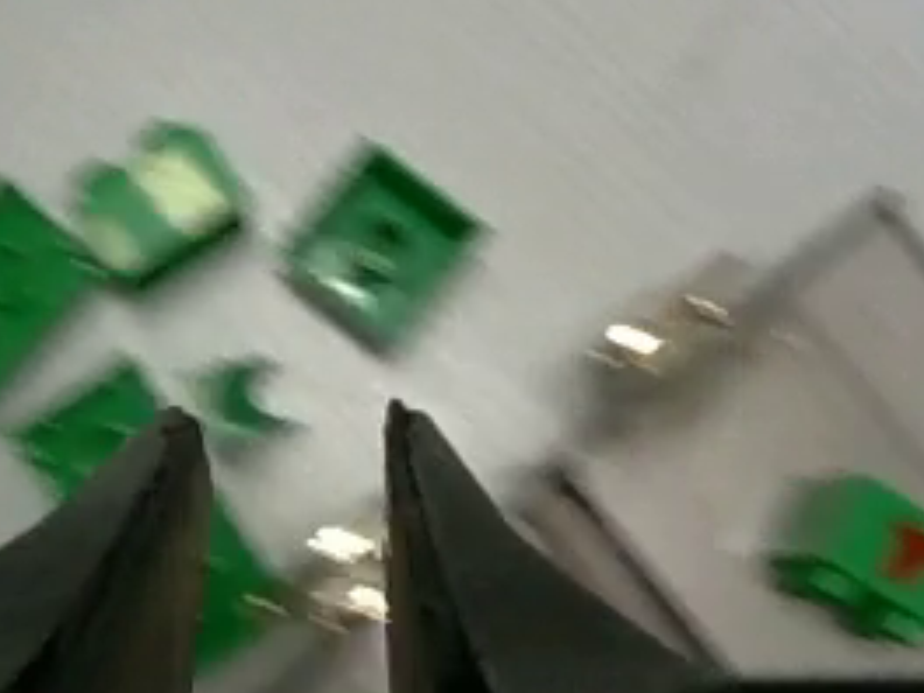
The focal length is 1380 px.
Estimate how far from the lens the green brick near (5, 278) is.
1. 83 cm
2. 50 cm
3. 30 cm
3.
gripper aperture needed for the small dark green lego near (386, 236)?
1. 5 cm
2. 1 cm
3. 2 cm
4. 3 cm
4.
